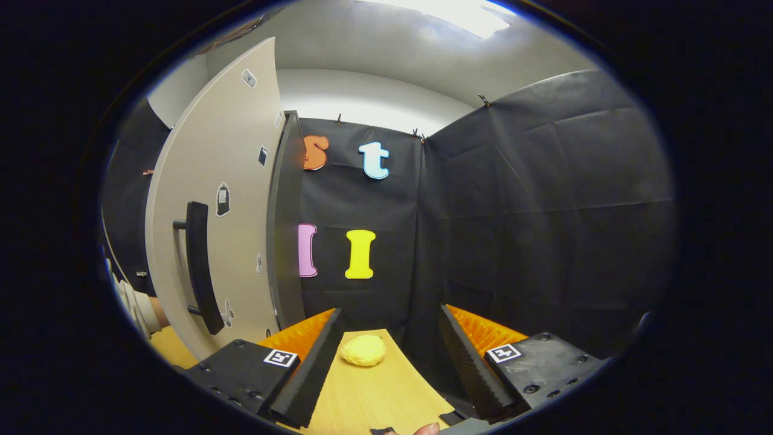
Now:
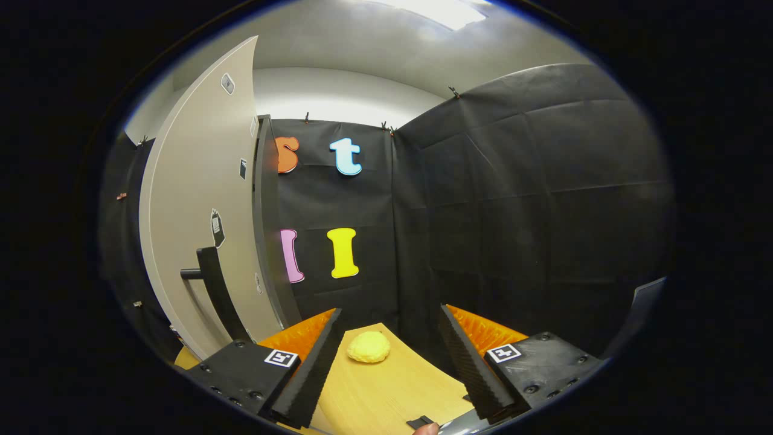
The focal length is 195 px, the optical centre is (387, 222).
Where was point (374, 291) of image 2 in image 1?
[386, 297]
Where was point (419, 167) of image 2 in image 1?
[446, 176]
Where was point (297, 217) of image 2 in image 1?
[318, 214]
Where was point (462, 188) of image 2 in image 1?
[487, 199]
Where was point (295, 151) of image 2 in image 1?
[324, 150]
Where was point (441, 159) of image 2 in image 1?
[469, 168]
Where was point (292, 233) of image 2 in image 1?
[311, 228]
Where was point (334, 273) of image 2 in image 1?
[348, 273]
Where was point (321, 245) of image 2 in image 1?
[339, 244]
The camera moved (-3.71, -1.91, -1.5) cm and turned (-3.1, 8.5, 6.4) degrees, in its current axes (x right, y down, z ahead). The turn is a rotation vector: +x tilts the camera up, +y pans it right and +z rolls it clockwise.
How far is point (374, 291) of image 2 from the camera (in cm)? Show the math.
In image 1: (386, 297)
Lens distortion: too large to triangulate
Depth ~ 102.9 cm
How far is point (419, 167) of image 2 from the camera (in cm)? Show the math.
In image 1: (446, 176)
Lens distortion: too large to triangulate
Depth ~ 93.9 cm
